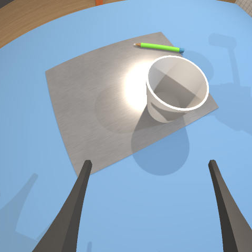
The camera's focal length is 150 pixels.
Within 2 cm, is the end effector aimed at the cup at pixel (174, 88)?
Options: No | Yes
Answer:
No
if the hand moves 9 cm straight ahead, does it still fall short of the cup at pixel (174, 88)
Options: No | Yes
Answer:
Yes
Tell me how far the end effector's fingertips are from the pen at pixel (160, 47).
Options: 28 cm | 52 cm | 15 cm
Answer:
28 cm
